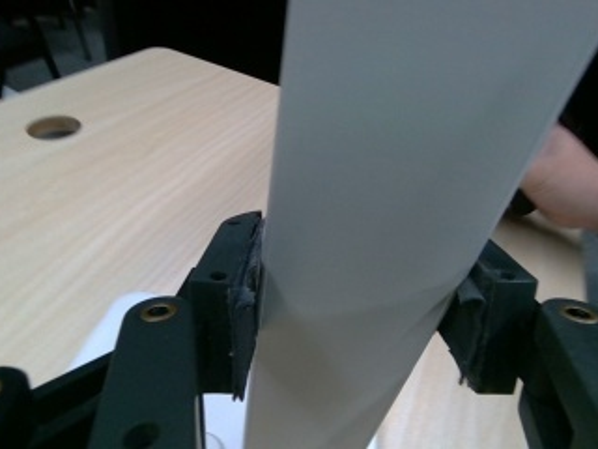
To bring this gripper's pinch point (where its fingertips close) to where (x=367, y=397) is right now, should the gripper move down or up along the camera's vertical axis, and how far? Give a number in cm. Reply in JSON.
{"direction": "down", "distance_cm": 3.6}

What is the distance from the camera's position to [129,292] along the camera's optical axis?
28.1 centimetres

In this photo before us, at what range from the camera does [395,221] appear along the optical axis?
2.74 inches

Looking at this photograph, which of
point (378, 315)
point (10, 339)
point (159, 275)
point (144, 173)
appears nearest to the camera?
point (378, 315)

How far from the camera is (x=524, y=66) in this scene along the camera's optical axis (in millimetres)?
54

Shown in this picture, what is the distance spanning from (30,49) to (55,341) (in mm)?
1130

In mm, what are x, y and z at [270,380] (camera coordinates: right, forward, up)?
(-7, 103, -40)

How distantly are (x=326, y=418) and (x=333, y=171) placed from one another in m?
0.073

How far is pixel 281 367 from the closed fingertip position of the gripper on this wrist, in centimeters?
3.5

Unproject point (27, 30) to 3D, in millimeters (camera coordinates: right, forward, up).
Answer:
(-729, 1100, 519)

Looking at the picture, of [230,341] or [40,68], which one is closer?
[230,341]

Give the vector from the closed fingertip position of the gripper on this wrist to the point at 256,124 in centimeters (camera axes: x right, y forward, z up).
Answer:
(-6.1, 35.7, 12.3)

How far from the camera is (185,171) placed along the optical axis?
389mm

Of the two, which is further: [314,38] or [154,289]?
[154,289]

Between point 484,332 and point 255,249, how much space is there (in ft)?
0.166

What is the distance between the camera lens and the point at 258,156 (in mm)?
423

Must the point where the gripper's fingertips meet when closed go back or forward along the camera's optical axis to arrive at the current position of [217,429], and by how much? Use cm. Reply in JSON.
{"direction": "forward", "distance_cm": 10.0}

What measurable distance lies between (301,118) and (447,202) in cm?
2.8

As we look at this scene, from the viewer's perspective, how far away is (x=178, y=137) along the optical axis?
0.431 metres

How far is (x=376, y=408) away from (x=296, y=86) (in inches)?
3.48

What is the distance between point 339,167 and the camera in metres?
0.066

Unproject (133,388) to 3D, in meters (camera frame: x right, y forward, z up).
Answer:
(-0.022, 0.053, -0.021)

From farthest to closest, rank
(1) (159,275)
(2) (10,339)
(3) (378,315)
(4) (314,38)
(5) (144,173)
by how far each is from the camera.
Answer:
(5) (144,173), (1) (159,275), (2) (10,339), (3) (378,315), (4) (314,38)

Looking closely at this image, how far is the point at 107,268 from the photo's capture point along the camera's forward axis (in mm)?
294

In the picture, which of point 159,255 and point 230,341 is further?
point 159,255

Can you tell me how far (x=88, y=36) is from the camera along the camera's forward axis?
6.926 ft
